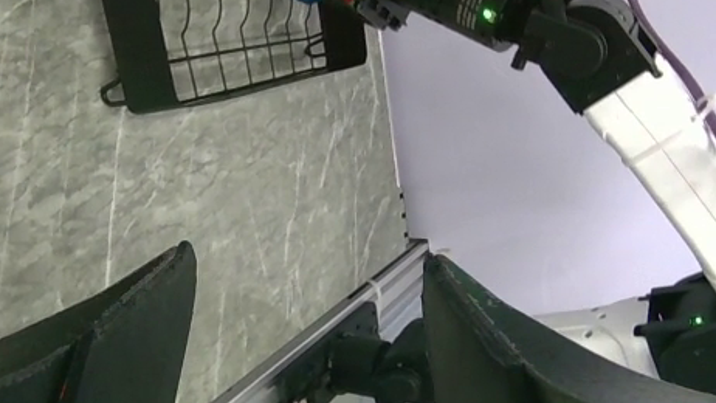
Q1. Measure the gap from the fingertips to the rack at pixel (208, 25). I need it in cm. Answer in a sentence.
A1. The separation between the fingertips and the rack at pixel (208, 25) measures 42.5 centimeters.

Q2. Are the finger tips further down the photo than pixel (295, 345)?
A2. No.

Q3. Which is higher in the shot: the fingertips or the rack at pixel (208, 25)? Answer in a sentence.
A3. The rack at pixel (208, 25) is higher in the shot.

